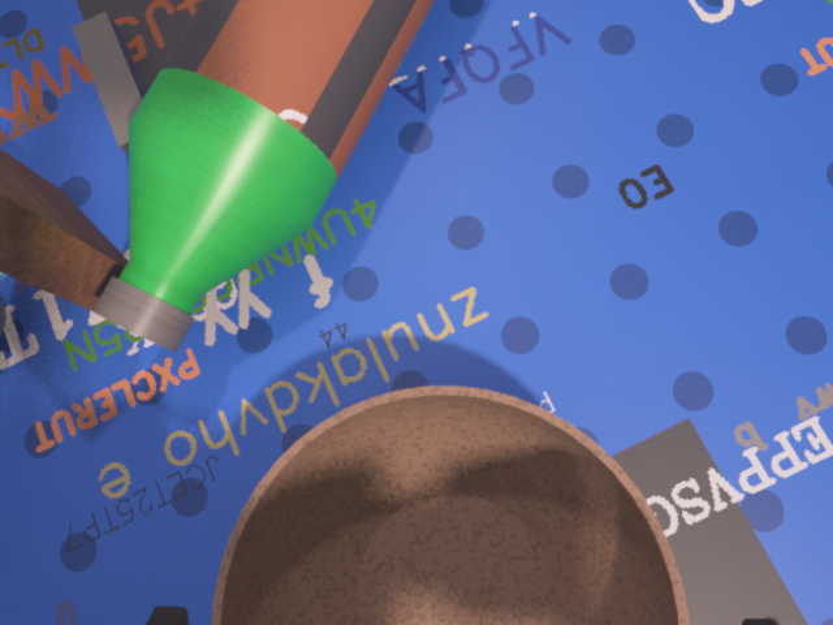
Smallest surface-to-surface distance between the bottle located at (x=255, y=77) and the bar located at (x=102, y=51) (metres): 0.019
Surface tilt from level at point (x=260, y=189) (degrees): 55
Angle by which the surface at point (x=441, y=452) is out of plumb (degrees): 45
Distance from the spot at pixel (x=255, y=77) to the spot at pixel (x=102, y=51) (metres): 0.114
